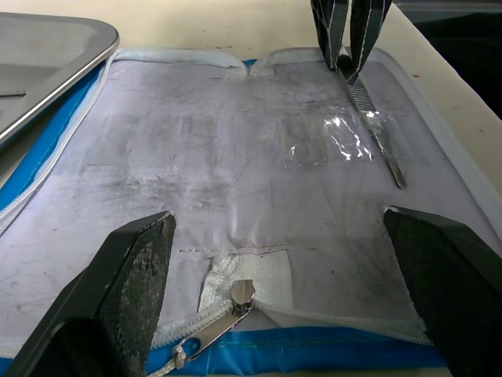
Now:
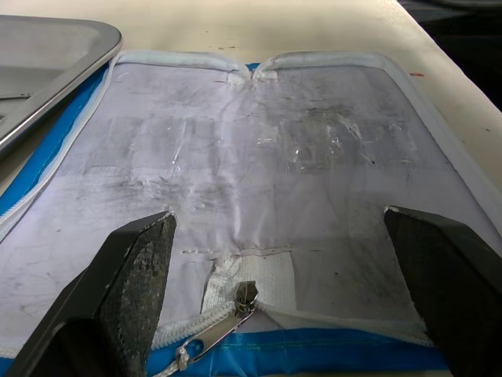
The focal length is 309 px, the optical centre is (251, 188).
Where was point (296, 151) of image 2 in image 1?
[293, 148]
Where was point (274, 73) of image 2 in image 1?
[272, 69]
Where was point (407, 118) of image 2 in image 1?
[405, 113]
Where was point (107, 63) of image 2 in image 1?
[105, 60]
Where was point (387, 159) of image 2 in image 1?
[385, 155]
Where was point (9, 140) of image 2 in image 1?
[3, 139]
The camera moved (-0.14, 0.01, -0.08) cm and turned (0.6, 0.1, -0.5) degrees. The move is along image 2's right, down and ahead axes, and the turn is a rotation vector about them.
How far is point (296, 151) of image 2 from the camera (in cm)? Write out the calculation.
In image 1: (293, 148)
Lens distortion: small
Without the rotation = (293, 148) rotated by (-0.6, -0.1, 0.5) degrees = (293, 152)
Shift in x = 293 − 296 = -3 px, too small to triangulate
Depth by eye ≈ 13.3 cm
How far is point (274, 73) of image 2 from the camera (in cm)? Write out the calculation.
In image 1: (272, 69)
Lens distortion: small
Without the rotation = (272, 69) rotated by (-0.6, -0.1, 0.5) degrees = (272, 73)
Shift in x = 272 − 274 = -2 px, too small to triangulate
Depth by eye ≈ 18.8 cm
